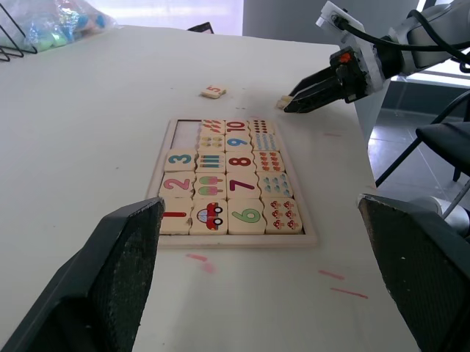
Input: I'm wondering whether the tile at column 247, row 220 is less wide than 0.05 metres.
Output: yes
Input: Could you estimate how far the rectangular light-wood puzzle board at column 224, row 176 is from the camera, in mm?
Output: around 261 millimetres
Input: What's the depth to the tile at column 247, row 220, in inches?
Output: around 8.6 inches
